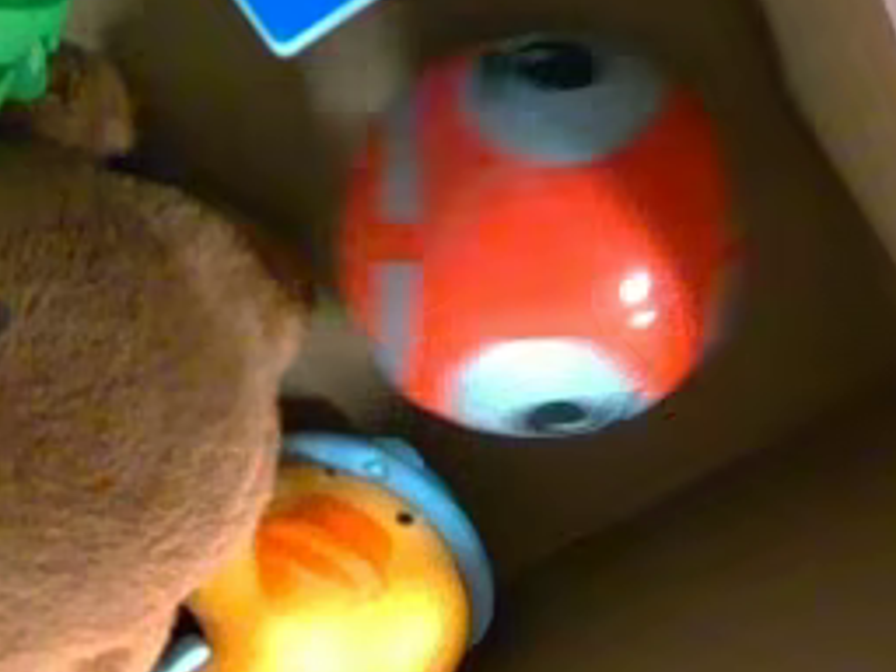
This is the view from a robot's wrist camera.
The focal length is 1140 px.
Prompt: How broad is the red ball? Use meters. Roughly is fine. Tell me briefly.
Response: Something like 0.06 metres.

